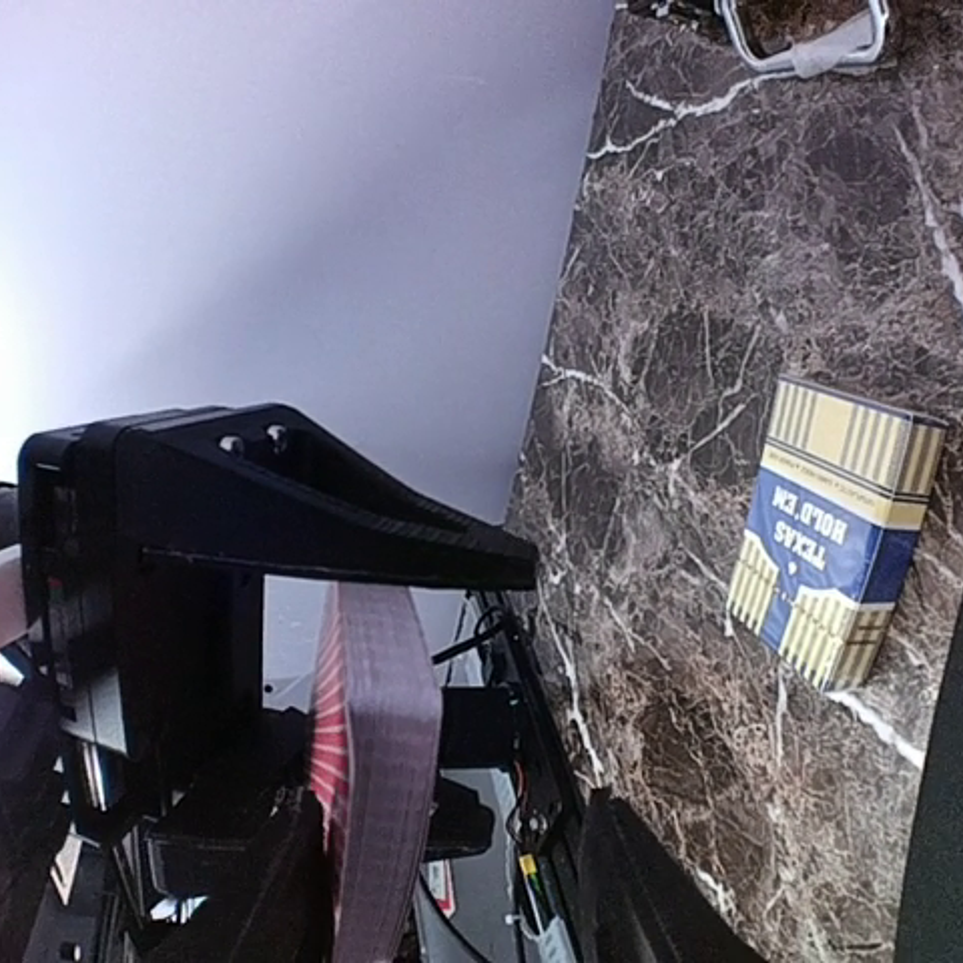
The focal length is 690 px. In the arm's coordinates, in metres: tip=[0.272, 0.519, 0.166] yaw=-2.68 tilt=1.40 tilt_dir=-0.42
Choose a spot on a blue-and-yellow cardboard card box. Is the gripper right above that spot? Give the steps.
Blue-and-yellow cardboard card box: pixel (847, 462)
Where the gripper would land: (455, 831)
Offset right in the image ≈ -0.029 m (as if seen from straight overhead; perspective puts the point's pixel right of the landing spot)
Offset up in the image ≈ 0.092 m
Image right, in the arm's axes = (cos(yaw), sin(yaw)) = (cos(-2.68), sin(-2.68)) = (-0.895, -0.445)
Image up, in the arm's axes = (-sin(yaw), cos(yaw)) = (0.445, -0.895)
Move = offset right × image right + offset up × image up = -0.029 × (-0.895, -0.445) + 0.092 × (0.445, -0.895) = (0.067, -0.069) m
Target = tip + move = (0.272, 0.519) + (0.067, -0.069) = (0.339, 0.450) m
Length of the move = √(0.067² + (-0.069)²) = 0.096 m
Lined up (within 0.02 m)? 0.096 ≥ 0.02, so no
